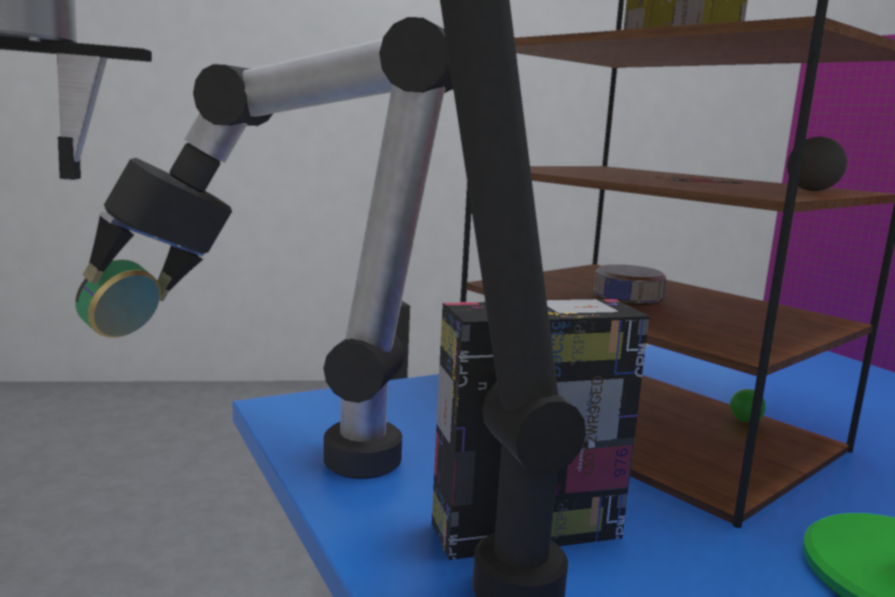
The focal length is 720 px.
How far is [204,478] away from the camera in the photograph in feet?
8.422

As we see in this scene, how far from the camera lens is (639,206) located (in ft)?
11.822

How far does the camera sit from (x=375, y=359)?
703 millimetres

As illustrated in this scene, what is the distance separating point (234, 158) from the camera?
326.6cm

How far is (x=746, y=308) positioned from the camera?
2.862 ft

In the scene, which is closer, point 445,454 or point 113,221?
point 445,454

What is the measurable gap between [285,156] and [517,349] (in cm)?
299.2

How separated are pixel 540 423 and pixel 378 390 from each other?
24.7cm

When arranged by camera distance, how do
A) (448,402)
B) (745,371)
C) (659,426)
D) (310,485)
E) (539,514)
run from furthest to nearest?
(659,426)
(310,485)
(745,371)
(448,402)
(539,514)

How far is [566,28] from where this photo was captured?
334.1 centimetres

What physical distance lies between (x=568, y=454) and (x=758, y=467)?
378mm

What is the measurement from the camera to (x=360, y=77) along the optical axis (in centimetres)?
67.5

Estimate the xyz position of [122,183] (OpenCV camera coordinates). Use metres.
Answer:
(-0.335, -0.119, 0.740)

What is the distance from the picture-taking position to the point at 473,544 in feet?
1.995

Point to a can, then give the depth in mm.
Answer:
[118, 299], 778 mm

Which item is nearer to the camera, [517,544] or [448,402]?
[517,544]

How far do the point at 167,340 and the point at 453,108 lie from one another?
68.85 inches

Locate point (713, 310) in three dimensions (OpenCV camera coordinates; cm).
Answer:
(31.7, 1.4, 85.4)
